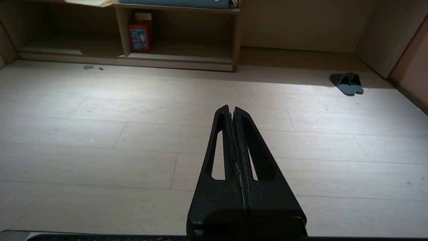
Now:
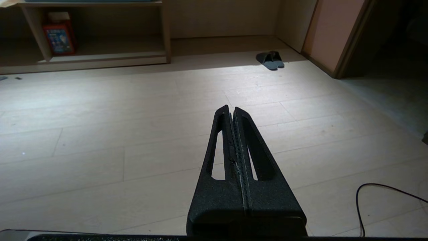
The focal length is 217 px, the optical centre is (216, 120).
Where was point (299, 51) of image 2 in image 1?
[384, 76]
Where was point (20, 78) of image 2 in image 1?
[102, 69]
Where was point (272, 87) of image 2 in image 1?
[345, 116]
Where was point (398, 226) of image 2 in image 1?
out of view
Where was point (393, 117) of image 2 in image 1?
out of view
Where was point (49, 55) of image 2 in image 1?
[128, 51]
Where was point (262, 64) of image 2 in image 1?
[336, 86]
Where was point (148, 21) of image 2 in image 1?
[220, 27]
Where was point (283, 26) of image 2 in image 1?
[368, 45]
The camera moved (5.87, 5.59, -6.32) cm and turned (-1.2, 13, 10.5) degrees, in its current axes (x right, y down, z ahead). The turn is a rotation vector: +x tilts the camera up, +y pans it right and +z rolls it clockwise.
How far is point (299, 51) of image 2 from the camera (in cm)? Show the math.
Same point in image 1: (384, 76)
Lens distortion: small
Corrected for the turn = (384, 76) rotated by (1.2, -13, -10.5) degrees = (308, 55)
Disparity in x = 308 - 299 = 9 px, too small to triangulate
Depth by eye ~ 197.7 cm
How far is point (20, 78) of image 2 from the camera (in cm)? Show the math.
Same point in image 1: (102, 69)
Lens distortion: small
Corrected for the turn = (102, 69) rotated by (1.2, -13, -10.5) degrees = (19, 85)
Disparity in y = 85 - 78 = 7 px, too small to triangulate
Depth by eye ~ 137.6 cm
